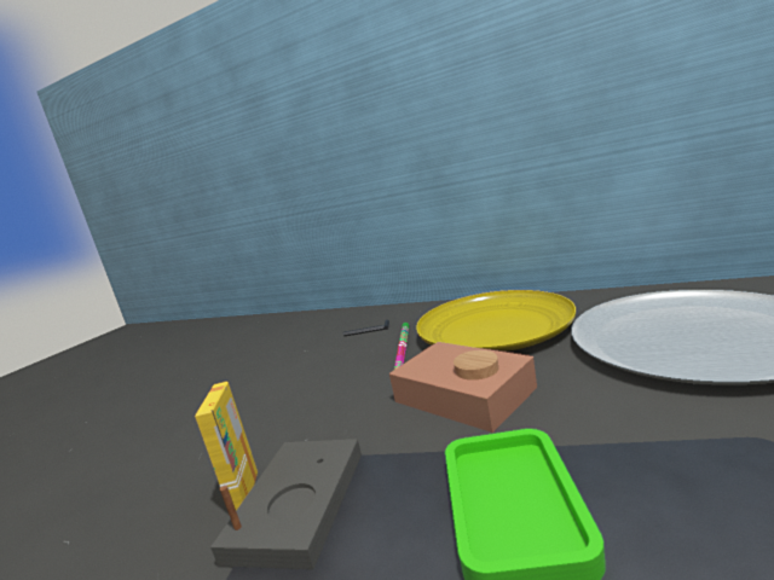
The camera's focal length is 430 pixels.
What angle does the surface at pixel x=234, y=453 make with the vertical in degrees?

0

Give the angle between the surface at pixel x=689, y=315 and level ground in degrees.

0

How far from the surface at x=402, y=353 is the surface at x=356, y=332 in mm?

125

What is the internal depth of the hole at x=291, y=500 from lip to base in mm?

3

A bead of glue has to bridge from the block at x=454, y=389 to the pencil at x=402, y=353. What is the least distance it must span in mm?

22

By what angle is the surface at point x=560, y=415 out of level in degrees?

0

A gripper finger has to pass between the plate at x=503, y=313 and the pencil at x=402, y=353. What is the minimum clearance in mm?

18

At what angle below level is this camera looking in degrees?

14

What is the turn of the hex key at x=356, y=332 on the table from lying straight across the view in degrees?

4

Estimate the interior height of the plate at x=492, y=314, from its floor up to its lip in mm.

17

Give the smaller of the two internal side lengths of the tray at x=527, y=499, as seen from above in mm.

56

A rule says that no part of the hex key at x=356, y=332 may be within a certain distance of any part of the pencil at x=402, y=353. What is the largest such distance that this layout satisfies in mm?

22

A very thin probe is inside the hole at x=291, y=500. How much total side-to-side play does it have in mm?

30

